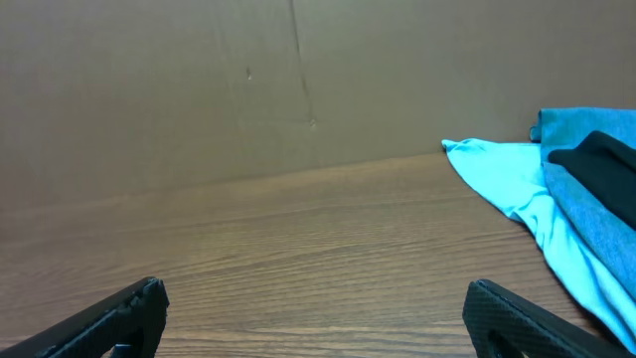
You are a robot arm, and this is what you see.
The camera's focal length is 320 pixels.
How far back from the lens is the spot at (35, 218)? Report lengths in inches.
28.3 in
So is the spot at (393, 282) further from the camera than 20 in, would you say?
no
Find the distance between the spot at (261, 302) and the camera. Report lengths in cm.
35.2 cm
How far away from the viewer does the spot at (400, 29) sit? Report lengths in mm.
541 mm
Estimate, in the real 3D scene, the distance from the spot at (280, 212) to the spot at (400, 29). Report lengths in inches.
14.4 in
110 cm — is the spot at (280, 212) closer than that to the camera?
yes
